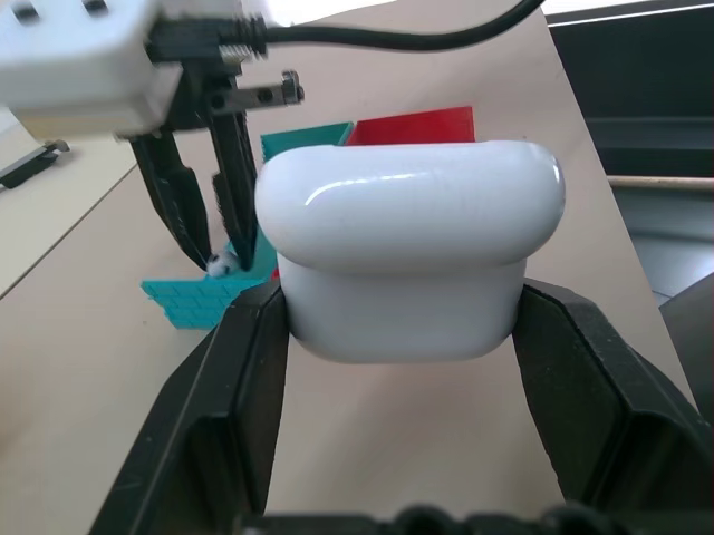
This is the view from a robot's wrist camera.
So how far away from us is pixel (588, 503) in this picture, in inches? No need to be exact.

~3 inches

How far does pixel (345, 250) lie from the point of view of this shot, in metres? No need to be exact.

~0.07 metres

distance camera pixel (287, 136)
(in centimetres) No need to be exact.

~29 centimetres

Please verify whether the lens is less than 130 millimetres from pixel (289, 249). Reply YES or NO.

YES

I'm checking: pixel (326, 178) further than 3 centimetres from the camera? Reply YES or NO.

YES

